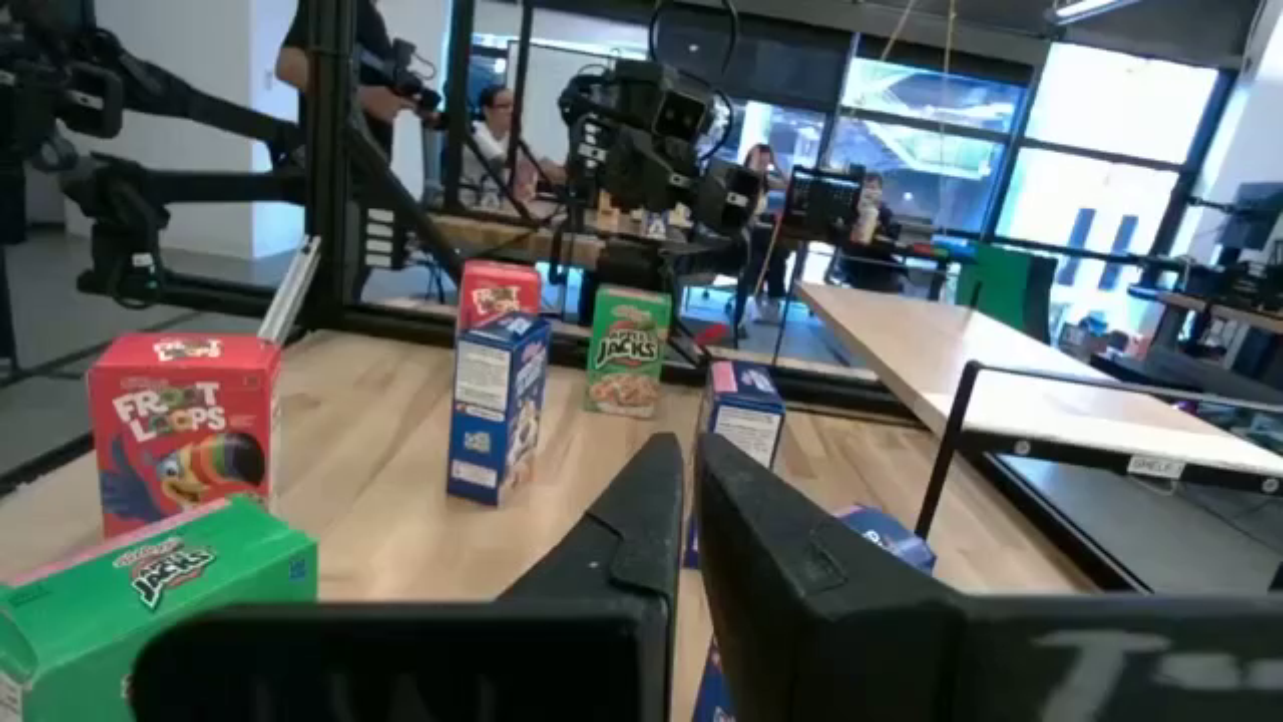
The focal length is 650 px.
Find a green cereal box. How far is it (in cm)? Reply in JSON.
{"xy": [630, 319], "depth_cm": 60.6}
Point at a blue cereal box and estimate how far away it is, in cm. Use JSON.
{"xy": [502, 351], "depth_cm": 42.8}
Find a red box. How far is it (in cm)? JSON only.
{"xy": [185, 410], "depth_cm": 33.1}
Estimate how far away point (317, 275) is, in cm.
73.4
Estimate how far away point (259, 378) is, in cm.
33.8
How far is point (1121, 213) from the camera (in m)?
3.80
